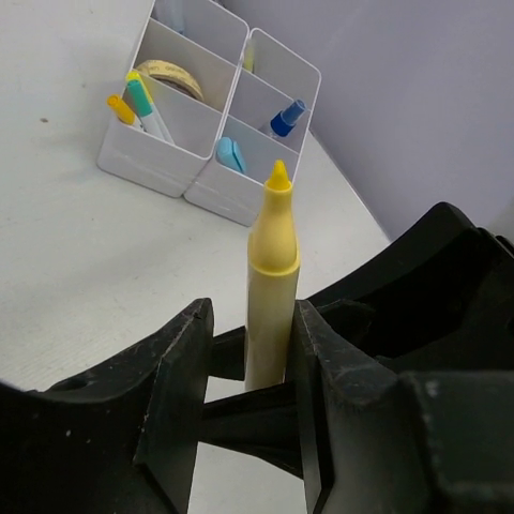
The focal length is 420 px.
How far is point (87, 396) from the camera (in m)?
0.063
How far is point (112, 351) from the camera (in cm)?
34.5
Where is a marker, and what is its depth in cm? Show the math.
Pixel: (118, 106)
Edges: (110, 95), (135, 127)
Span in pixels = sqrt((135 - 110)**2 + (127 - 95)**2) = 41 px
Actual span ~ 3.4 cm
Distance = focal length * actual span / span in pixels = 420 * 3.4 / 41 = 34.8 cm
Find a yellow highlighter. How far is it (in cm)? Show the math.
Pixel: (272, 240)
Edges: (249, 275), (297, 276)
Span in pixels = sqrt((297 - 249)**2 + (276 - 275)**2) = 48 px
Actual span ~ 1.3 cm
Distance = focal length * actual span / span in pixels = 420 * 1.3 / 48 = 11.4 cm
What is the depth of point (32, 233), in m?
0.351
